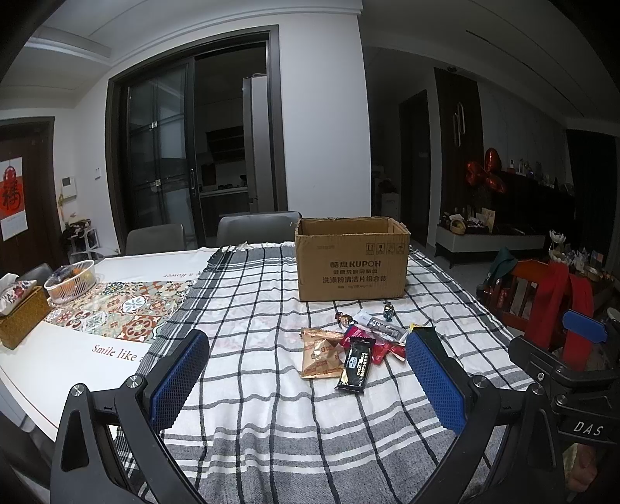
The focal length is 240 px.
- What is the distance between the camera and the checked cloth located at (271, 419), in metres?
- 0.249 m
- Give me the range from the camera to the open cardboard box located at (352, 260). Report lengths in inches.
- 18.3 in
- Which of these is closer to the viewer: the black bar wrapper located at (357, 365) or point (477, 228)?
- the black bar wrapper located at (357, 365)
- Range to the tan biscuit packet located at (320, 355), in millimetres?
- 324 mm
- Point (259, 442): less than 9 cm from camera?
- no
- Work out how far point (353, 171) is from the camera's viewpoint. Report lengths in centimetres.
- 152.8 cm
